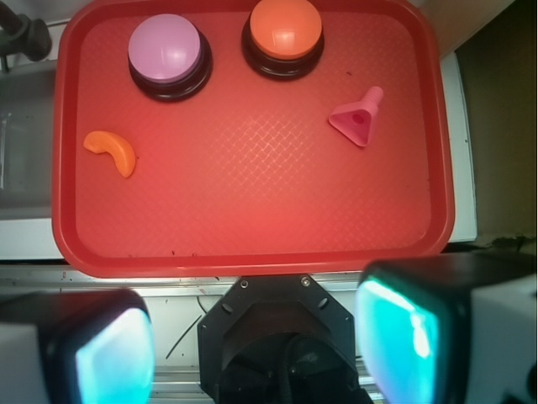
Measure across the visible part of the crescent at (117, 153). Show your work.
Actual size ≈ 5.7 cm
Opposite edges: (90, 132), (134, 166)
Size in the image = √((134 - 90)² + (166 - 132)²) = 56 px
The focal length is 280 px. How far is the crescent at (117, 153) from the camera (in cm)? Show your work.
Distance = focal length × actual size / size in the image = 280 × 5.7 / 56 = 28.5 cm
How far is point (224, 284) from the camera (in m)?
0.277
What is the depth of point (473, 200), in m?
0.288
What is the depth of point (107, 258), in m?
0.274
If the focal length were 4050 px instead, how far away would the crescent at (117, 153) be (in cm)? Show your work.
Distance = focal length × actual size / size in the image = 4050 × 5.7 / 56 = 412.2 cm
